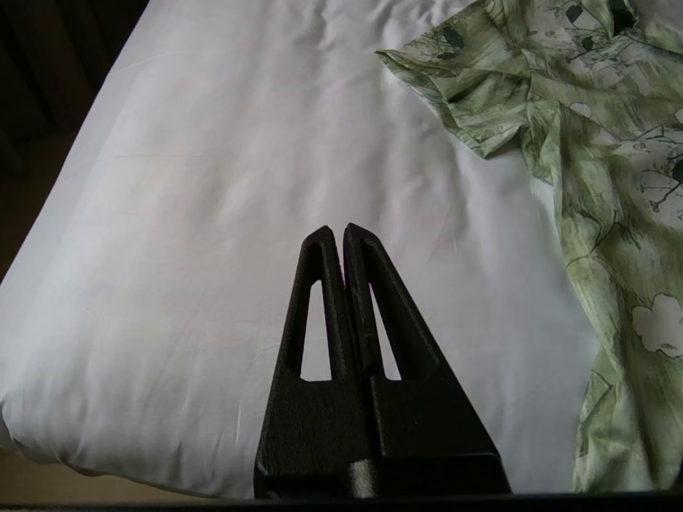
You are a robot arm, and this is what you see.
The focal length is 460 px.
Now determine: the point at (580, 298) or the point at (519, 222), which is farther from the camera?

the point at (519, 222)

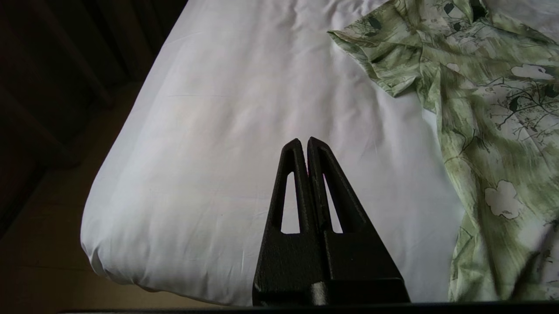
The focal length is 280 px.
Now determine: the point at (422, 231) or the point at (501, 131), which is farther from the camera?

the point at (501, 131)

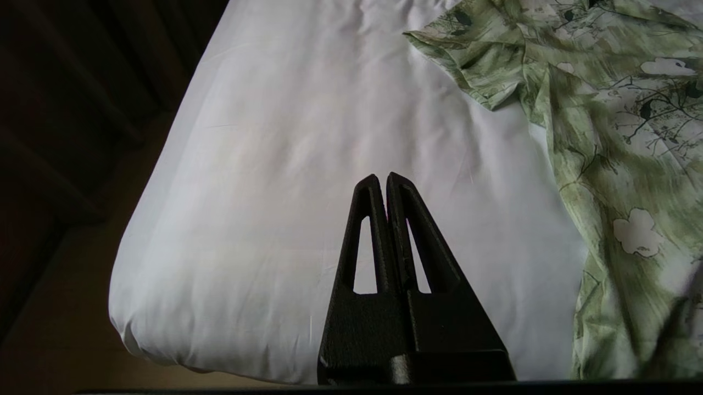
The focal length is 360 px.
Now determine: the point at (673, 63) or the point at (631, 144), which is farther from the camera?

the point at (673, 63)

